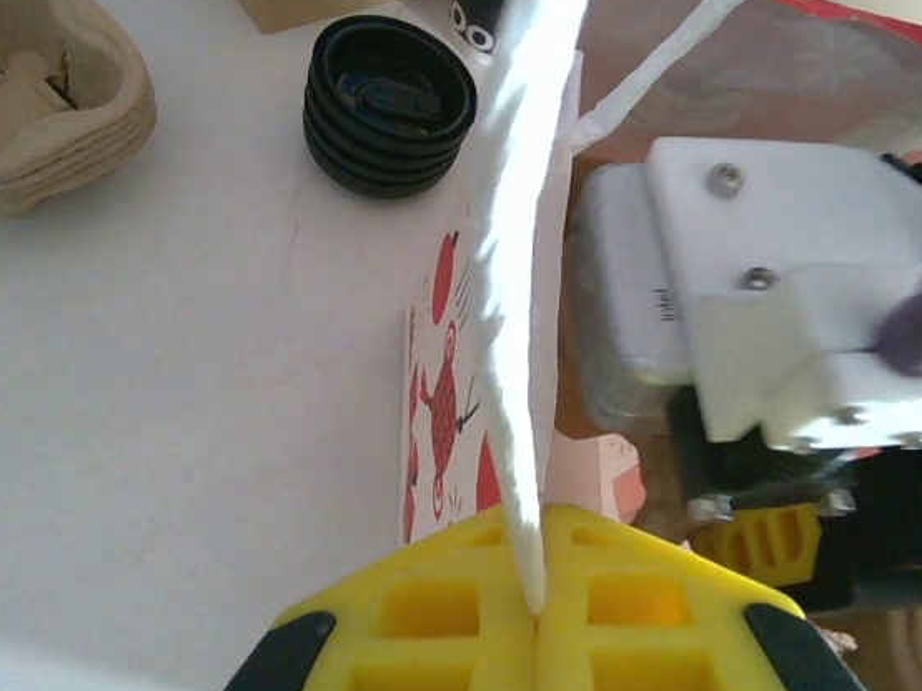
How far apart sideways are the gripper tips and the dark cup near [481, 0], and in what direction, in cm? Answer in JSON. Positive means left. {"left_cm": 3.4}
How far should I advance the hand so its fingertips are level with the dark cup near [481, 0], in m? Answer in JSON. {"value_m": 0.378}
